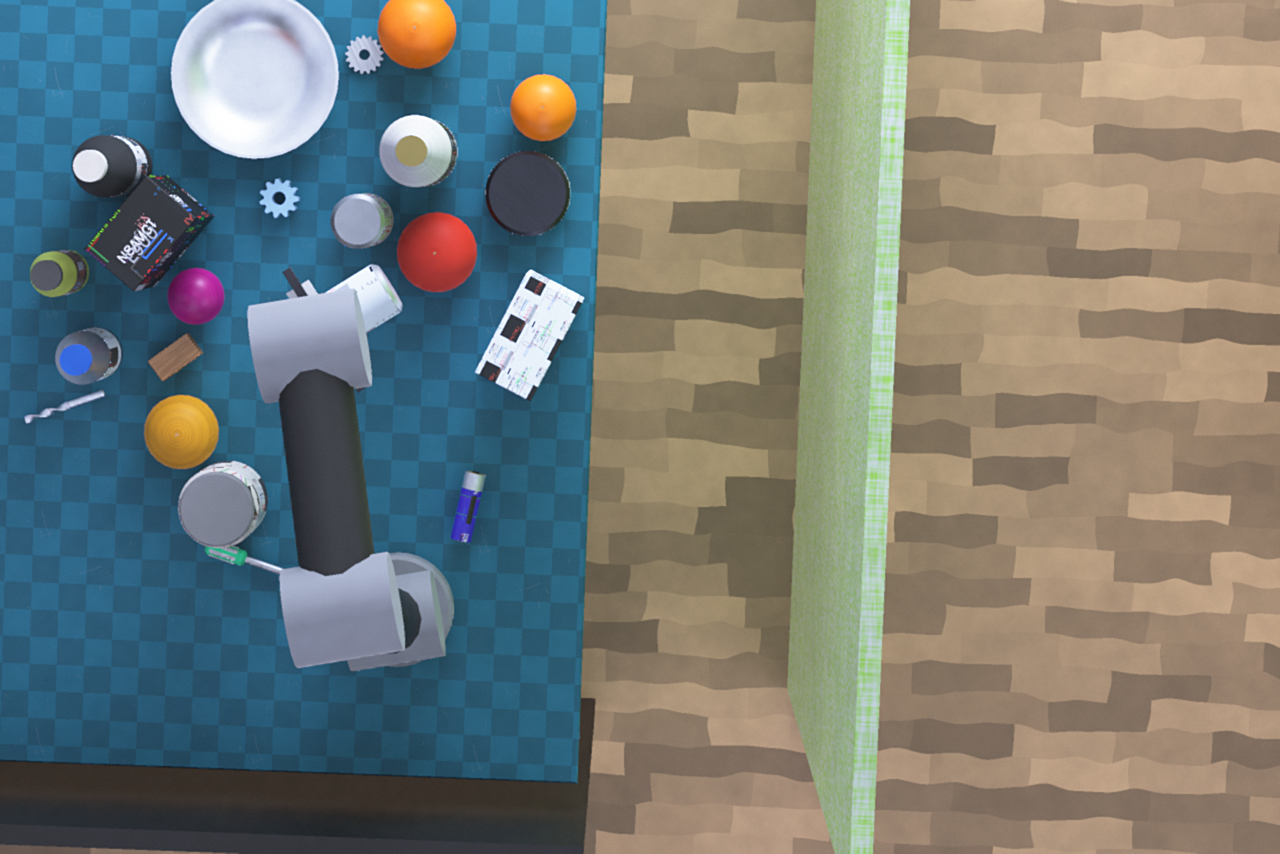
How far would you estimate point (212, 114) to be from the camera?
3.754 metres

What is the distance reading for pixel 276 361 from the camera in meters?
3.214

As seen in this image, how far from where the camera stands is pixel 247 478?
145.81 inches

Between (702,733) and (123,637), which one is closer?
(123,637)

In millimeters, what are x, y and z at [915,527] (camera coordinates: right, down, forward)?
(342, 125, 4646)

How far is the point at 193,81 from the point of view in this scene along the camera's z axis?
374.9 cm

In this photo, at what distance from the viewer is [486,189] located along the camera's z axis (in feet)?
12.269

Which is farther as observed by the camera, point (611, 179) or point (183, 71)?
point (611, 179)

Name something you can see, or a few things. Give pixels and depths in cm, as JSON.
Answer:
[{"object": "gear", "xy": [356, 51], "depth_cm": 375.5}, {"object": "block", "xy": [175, 357], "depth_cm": 376.2}]

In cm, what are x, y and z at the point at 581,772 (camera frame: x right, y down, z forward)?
(-6.4, 37.6, 408.0)

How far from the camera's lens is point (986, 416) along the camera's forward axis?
463.7 cm

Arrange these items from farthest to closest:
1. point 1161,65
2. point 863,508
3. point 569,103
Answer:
1. point 1161,65
2. point 569,103
3. point 863,508

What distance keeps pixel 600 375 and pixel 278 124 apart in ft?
3.147

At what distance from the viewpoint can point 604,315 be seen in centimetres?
462.8

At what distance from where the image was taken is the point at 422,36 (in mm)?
3691

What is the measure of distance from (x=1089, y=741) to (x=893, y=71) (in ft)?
5.278

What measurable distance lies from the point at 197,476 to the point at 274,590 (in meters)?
0.172

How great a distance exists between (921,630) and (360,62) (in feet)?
4.135
